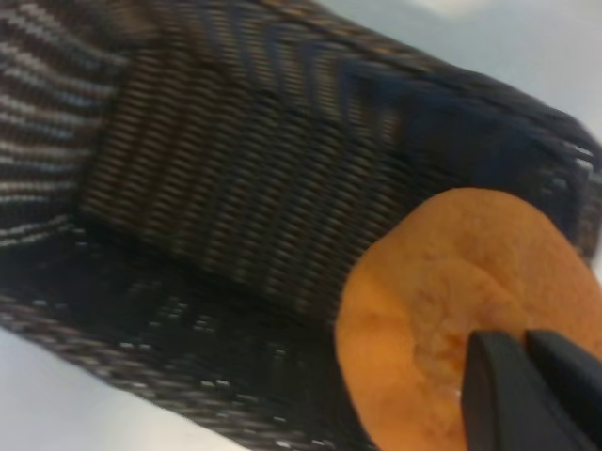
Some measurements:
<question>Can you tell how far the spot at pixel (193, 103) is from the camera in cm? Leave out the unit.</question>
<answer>32.6</answer>
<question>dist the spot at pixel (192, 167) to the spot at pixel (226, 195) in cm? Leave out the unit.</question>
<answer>3.0</answer>
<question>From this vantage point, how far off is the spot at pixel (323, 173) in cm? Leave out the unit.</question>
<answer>31.9</answer>
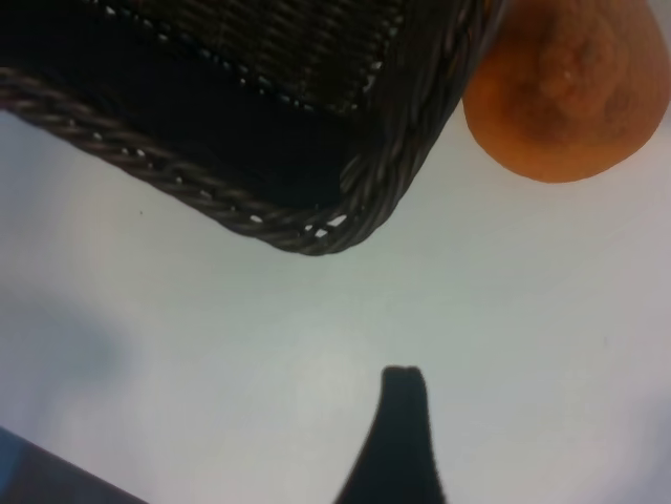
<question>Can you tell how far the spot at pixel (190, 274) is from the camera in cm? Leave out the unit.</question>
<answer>29.0</answer>
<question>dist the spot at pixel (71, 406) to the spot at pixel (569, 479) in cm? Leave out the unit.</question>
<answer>26.5</answer>
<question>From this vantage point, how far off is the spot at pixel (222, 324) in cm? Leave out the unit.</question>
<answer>28.9</answer>
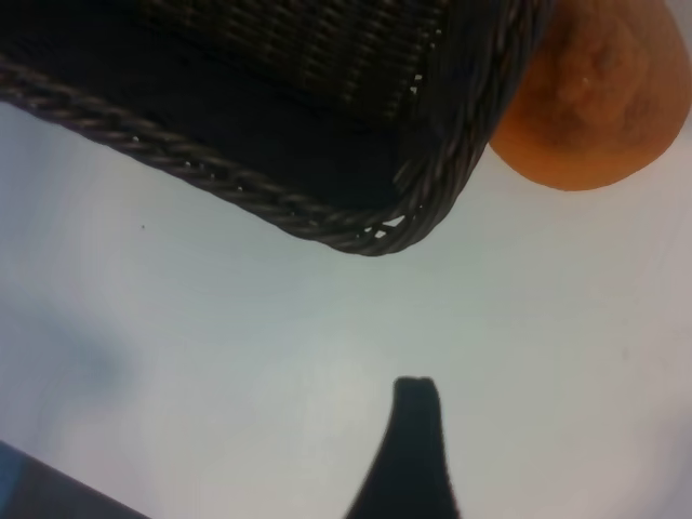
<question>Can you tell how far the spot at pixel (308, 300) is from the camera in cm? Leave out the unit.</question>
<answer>28.4</answer>
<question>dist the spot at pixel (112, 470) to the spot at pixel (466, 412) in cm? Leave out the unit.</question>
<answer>18.9</answer>
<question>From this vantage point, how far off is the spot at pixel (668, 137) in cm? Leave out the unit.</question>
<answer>22.3</answer>
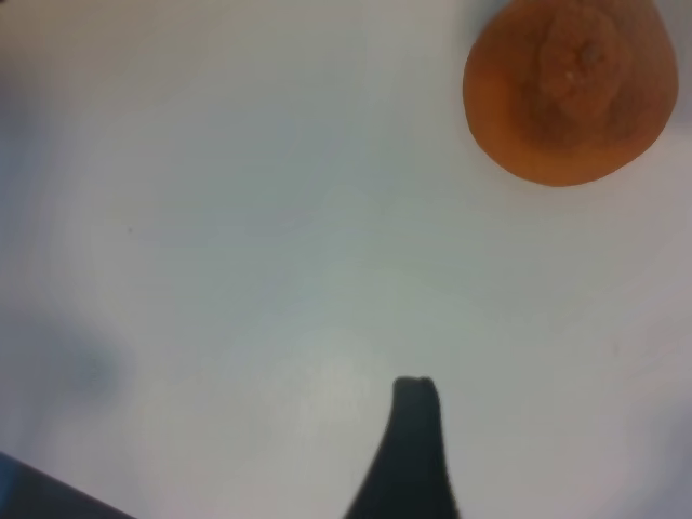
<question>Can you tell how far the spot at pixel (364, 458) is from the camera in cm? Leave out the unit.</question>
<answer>28.2</answer>
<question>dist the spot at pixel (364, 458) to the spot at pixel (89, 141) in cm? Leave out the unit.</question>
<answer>21.5</answer>
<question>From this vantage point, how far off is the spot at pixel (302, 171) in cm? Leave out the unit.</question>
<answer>27.8</answer>
